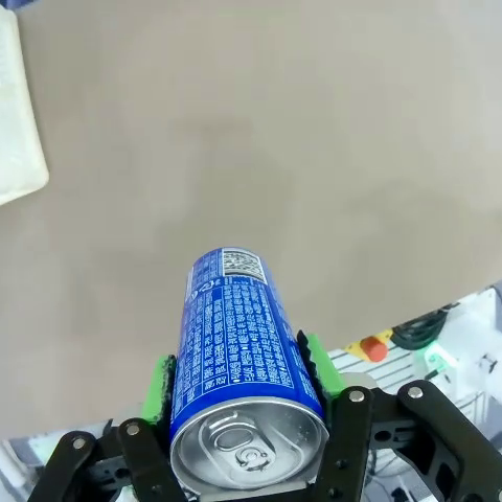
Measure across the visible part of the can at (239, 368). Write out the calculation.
Physical size ≈ 4.4 cm
Opposite edges: (175, 377), (303, 360)
Size in pixels = sqrt((303 - 175)^2 + (377 - 360)^2) = 129 px
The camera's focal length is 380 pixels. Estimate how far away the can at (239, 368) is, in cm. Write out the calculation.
Depth = focal length * physical size / size in pixels = 380 * 4.4 / 129 = 13.0 cm
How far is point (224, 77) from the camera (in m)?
0.434
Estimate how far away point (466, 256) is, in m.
0.553
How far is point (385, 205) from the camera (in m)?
0.509
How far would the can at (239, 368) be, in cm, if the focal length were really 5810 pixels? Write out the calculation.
Depth = focal length * physical size / size in pixels = 5810 * 4.4 / 129 = 198.2 cm
